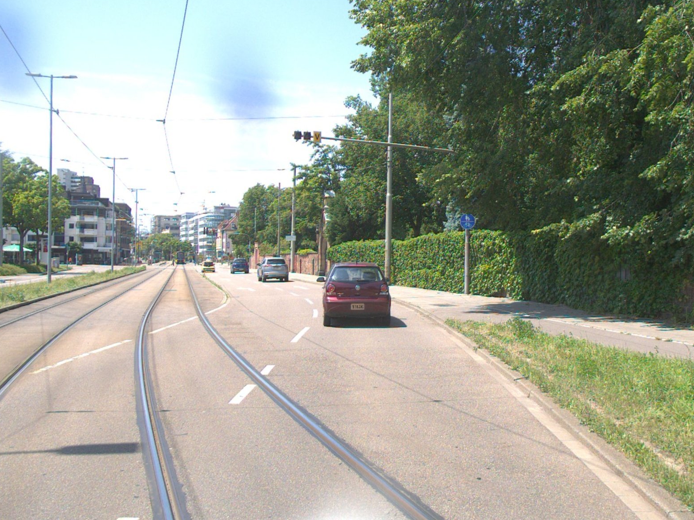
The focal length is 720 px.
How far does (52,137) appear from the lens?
120ft

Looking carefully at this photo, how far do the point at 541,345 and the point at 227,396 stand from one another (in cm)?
598

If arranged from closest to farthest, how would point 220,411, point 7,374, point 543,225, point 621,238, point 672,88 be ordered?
point 220,411 < point 7,374 < point 672,88 < point 621,238 < point 543,225

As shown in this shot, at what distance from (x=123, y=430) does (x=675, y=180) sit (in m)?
11.2

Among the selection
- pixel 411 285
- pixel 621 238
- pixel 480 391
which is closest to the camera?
pixel 480 391

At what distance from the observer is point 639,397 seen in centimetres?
741

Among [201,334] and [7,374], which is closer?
[7,374]

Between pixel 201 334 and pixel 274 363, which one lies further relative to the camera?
pixel 201 334

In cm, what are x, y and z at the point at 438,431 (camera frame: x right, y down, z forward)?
(86, 153, 668)

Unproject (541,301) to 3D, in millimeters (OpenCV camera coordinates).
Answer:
(6257, 1268, 22827)

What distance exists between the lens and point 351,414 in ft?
24.3

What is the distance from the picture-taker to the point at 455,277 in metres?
30.1

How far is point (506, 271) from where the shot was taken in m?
25.3

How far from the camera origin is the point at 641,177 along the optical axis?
15760 mm

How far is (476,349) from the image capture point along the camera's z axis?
1243cm

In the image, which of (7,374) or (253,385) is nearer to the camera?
(253,385)

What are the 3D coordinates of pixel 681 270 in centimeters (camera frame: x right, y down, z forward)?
(773, 22, 1627)

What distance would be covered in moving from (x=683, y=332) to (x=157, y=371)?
33.6 feet

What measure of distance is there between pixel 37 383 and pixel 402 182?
45759 mm

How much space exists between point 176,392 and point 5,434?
2.51 m

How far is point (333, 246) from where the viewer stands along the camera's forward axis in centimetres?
5632

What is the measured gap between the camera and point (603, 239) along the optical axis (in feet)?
60.1

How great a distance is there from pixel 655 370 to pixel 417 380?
305cm
